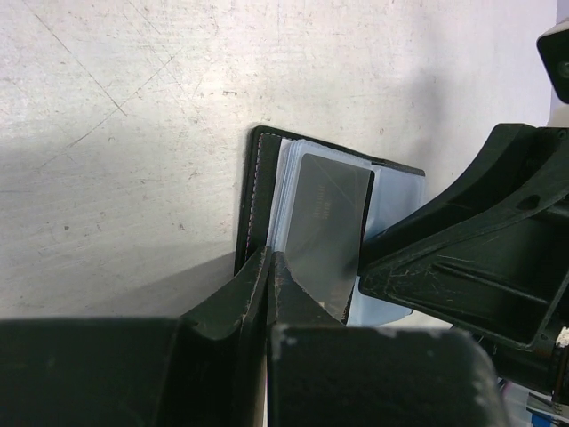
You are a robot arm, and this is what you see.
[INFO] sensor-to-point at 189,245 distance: 5.2 inches
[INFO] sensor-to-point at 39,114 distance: 3.7 inches
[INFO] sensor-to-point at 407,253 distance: 6.3 inches
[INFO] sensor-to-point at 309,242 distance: 6.4 inches
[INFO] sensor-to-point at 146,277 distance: 4.7 inches
